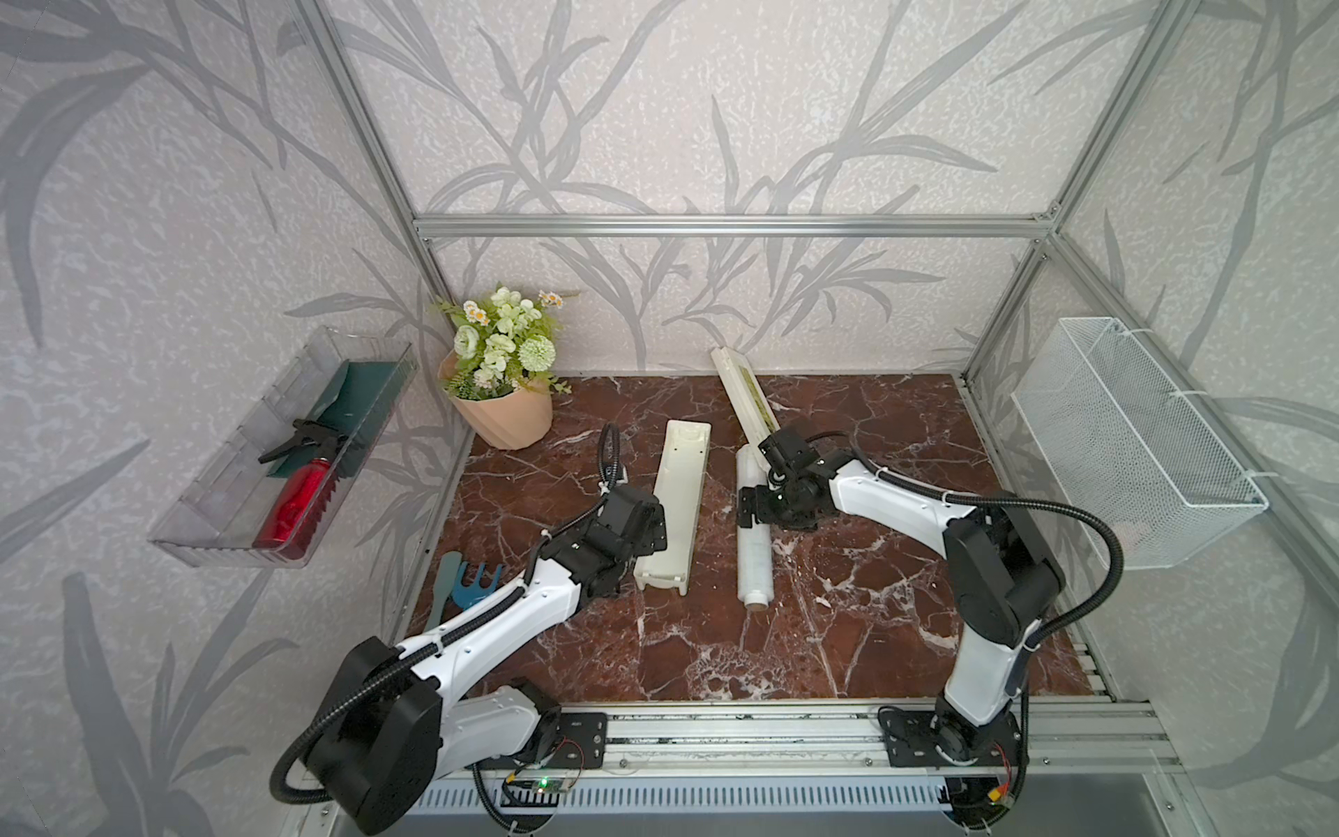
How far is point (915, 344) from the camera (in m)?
1.218
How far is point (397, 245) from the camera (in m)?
0.947
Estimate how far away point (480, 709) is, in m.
0.566
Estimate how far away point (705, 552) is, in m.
0.948
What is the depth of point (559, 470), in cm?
106.3
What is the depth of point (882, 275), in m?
1.074
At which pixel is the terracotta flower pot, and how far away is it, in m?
(515, 420), 0.980 m
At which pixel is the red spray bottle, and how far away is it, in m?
(305, 491), 0.612 m
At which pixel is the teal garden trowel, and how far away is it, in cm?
(451, 564), 91.6 cm
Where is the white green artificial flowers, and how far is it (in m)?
(505, 343), 0.885 m
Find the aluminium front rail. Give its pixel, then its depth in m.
(1094, 739), 0.770 m
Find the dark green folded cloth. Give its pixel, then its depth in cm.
(330, 434), 67.4 cm
